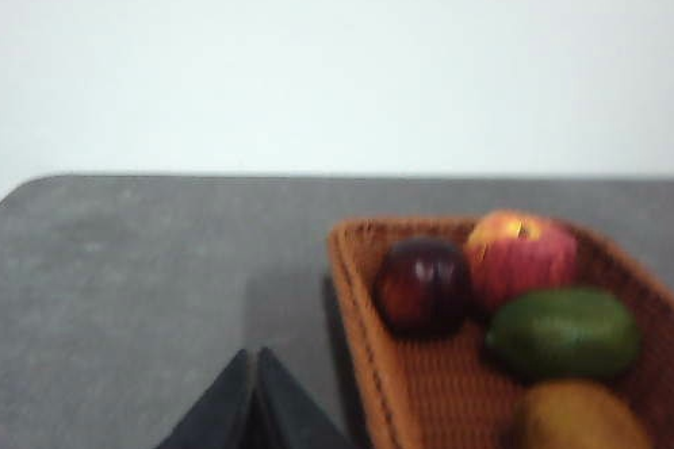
the red fruit at x=520, y=254 z-depth - 38.6 centimetres
depth reading for the dark purple fruit at x=421, y=284 - 38.2 centimetres
breadth of the dark purple fruit at x=421, y=284 - 5.8 centimetres
est. distance the red fruit at x=520, y=254 to the green fruit at x=565, y=330 - 6.1 centimetres
distance camera to the green fruit at x=565, y=330 - 33.9 centimetres
